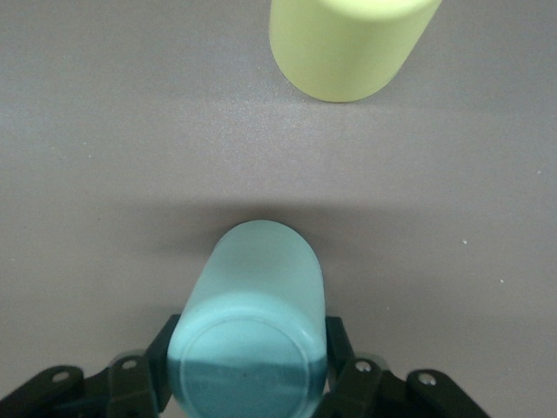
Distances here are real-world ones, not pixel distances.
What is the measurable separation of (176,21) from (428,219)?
17.6 centimetres

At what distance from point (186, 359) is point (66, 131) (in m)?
0.15

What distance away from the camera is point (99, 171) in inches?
7.48

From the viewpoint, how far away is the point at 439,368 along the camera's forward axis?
0.651 ft

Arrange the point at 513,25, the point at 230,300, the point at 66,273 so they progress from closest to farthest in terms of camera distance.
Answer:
1. the point at 230,300
2. the point at 513,25
3. the point at 66,273

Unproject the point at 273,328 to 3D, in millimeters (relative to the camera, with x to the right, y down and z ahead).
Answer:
(-2, 40, 114)

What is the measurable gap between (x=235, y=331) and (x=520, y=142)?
180 millimetres

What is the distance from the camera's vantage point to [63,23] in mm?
181

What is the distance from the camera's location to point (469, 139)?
0.18 meters

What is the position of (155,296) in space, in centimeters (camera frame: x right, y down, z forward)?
(-7.4, 5.1, 19.7)

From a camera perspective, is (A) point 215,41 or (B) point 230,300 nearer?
(B) point 230,300

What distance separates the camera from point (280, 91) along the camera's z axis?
18.3cm

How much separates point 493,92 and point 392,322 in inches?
5.49

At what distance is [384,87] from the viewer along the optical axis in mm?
182

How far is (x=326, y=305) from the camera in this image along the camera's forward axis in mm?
196

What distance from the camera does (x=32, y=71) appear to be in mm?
185

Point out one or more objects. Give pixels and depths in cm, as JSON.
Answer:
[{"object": "yellow cup", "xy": [349, 43], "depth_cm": 12.1}]

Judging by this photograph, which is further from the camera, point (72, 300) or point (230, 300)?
point (72, 300)
